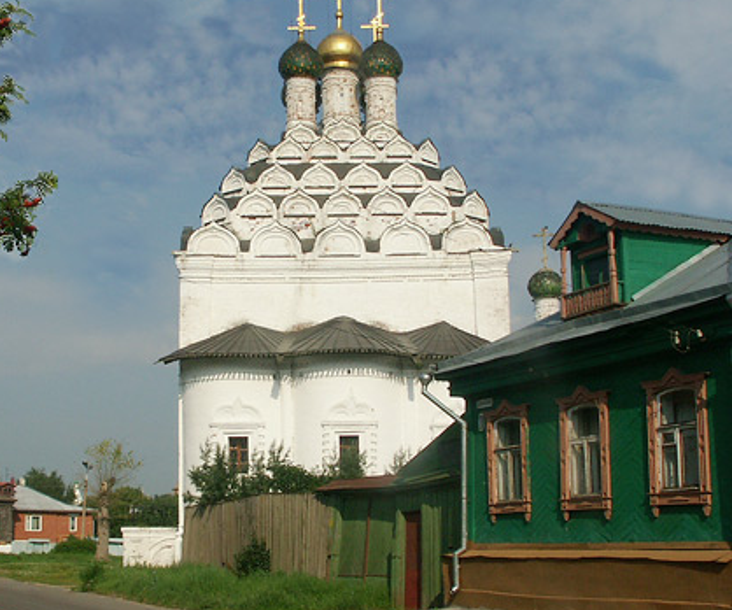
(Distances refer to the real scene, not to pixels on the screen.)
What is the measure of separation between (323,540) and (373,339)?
15007mm

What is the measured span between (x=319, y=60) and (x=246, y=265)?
13.2 meters

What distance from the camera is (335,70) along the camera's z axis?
51.5 metres

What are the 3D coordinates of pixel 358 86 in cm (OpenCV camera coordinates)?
(-34, -956, 5291)

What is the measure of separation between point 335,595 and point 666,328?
8.10 metres

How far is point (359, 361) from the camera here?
38079 mm

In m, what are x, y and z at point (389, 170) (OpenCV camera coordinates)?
(0.94, -5.31, 47.94)

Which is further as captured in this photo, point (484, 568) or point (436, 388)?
point (436, 388)

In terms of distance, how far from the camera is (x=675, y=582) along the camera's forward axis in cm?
1581

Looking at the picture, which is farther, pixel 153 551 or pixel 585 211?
pixel 153 551

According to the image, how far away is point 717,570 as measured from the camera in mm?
15178

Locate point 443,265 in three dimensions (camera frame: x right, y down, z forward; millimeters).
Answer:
(2796, -1414, 43373)

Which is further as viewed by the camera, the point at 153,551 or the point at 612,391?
the point at 153,551

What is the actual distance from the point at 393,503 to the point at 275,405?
16.6 meters

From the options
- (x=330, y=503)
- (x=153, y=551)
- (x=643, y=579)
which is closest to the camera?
(x=643, y=579)

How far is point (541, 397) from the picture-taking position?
19.1 metres

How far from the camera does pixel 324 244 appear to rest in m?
43.4

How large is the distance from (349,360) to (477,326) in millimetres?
6369

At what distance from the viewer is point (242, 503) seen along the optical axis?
27126 mm

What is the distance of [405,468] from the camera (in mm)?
25072

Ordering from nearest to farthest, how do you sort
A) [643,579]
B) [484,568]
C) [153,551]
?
[643,579] < [484,568] < [153,551]

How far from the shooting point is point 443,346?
39304 millimetres

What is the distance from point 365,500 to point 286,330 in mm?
19346
